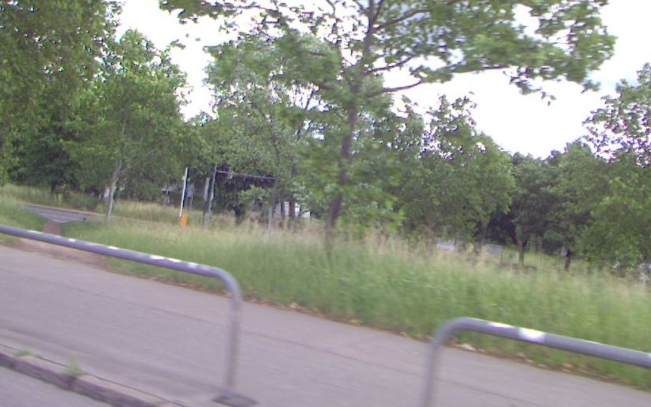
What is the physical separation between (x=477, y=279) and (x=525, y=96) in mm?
2626

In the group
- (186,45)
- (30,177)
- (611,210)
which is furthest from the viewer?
(30,177)

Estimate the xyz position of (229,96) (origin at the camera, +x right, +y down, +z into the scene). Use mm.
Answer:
(-6189, -6579, 49587)

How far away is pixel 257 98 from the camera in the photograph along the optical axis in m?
48.6

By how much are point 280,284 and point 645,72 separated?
37.2m

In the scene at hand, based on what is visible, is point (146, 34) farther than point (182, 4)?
Yes

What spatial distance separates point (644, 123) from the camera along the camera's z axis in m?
42.2

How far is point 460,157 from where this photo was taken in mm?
51319

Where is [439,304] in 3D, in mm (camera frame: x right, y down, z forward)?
(1364, 1177, 9444)

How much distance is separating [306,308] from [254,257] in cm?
245

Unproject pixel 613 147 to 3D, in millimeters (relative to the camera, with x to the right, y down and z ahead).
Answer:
(14986, -2843, 41147)

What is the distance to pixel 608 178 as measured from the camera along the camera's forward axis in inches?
1584

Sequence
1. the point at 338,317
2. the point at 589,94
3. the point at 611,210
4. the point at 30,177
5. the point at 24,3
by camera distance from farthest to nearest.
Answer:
the point at 30,177, the point at 611,210, the point at 24,3, the point at 589,94, the point at 338,317

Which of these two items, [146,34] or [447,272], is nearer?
[447,272]

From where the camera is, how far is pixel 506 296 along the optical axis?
9.99 meters

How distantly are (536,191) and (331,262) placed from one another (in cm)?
6322

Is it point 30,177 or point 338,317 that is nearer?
point 338,317

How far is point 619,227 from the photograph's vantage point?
122 ft

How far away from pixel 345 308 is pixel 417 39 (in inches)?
212

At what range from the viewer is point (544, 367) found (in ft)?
26.7

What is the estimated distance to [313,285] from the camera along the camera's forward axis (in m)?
10.3

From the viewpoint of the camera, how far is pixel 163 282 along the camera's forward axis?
35.5 ft

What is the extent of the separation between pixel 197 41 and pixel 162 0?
811mm
